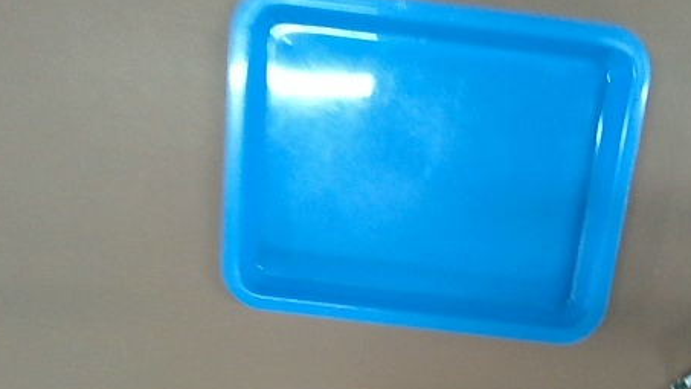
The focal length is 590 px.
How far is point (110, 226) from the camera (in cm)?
52.3
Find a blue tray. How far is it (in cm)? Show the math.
Pixel: (430, 157)
Opposite edges: (228, 141), (628, 188)
Apparent span = sqrt((628 - 228)**2 + (188 - 141)**2) = 403 px
Physical span ~ 33.0 cm
Distance from the camera = focal length * physical span / apparent span = 590 * 33.0 / 403 = 48.3 cm
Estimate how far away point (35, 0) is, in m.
0.481
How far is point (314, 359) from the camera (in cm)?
55.2
